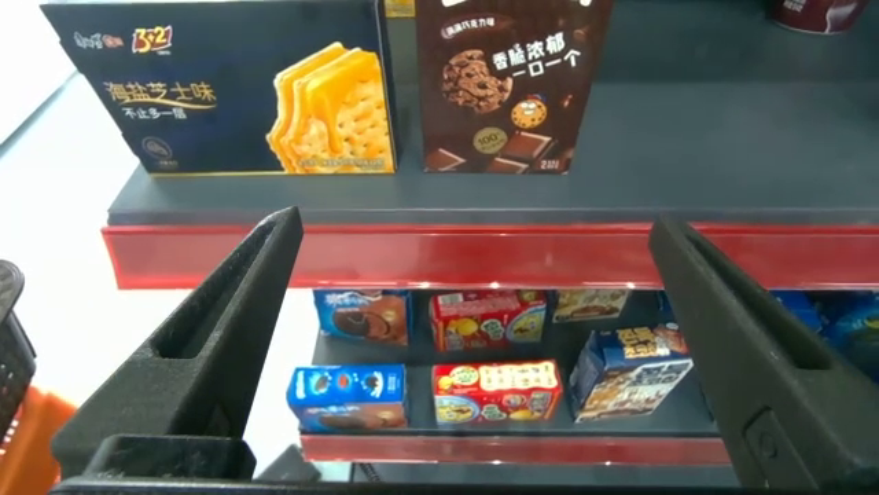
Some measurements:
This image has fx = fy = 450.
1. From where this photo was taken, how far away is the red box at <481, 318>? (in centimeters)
The depth is 60.9 centimeters.
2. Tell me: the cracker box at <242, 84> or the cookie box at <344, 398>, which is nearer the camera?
It looks like the cracker box is nearer.
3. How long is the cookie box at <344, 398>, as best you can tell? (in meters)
Best guess, 0.139 meters.
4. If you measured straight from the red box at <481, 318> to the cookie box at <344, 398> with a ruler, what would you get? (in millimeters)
That's roughly 205 millimeters.
